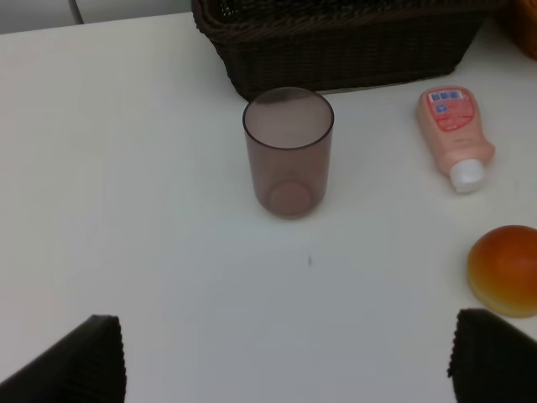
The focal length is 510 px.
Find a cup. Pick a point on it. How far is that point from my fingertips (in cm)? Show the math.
Where the fingertips would meet: pixel (286, 328), depth ≈ 12.4 cm
Cup: pixel (287, 151), depth ≈ 35.7 cm
Forward = object depth - fingertip depth = 35.7 - 12.4 = 23.3 cm
Right of the fingertips ≈ 0.7 cm
Down from the fingertips ≈ -6.7 cm
Distance = √(forward² + right² + down²) = √(23.3² + 0.7² + (-6.7)²) = 24.3 cm
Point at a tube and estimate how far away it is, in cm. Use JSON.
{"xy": [453, 135], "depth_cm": 44.3}
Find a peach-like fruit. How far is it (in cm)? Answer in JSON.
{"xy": [503, 269], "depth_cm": 35.0}
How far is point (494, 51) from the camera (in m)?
0.563
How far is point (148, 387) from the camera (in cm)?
35.2
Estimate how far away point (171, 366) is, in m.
0.360
